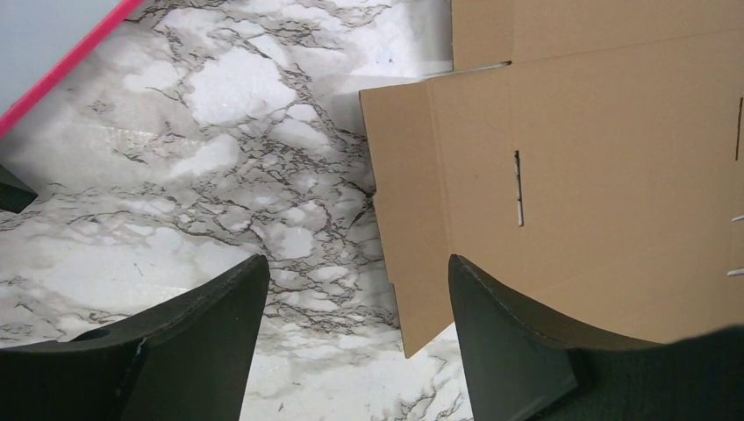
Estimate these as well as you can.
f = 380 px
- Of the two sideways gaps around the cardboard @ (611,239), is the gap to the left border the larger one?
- Yes.
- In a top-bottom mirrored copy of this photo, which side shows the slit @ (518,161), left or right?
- Right.
